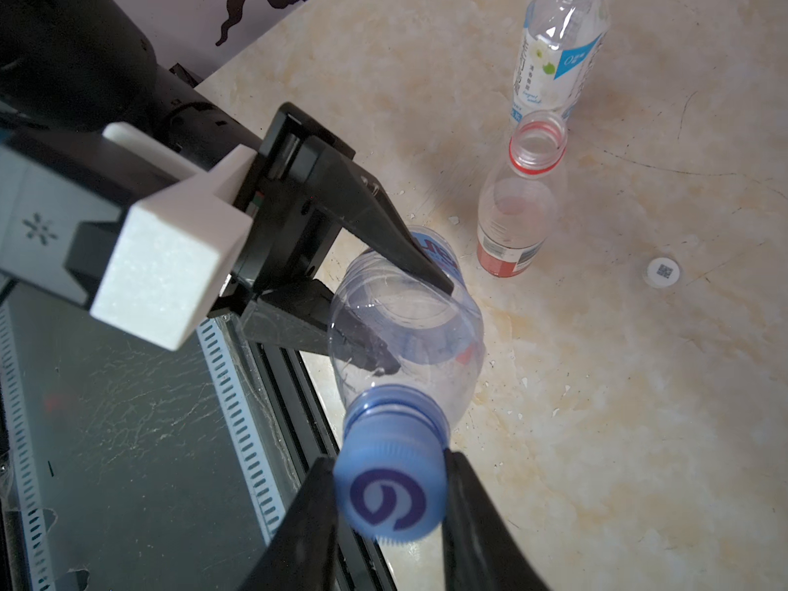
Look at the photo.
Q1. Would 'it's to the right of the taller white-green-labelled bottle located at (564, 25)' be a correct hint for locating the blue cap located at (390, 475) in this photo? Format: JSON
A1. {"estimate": "no"}

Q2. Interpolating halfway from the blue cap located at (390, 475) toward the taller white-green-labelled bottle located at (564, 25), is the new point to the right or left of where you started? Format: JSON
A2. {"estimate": "right"}

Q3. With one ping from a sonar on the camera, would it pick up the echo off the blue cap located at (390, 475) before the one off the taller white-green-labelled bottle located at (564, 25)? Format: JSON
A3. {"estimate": "yes"}

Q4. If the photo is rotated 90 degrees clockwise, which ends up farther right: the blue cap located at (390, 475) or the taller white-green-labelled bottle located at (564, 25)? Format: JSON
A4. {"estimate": "the taller white-green-labelled bottle"}

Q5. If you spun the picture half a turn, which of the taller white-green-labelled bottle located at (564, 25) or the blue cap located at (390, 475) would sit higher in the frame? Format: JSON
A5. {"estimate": "the blue cap"}

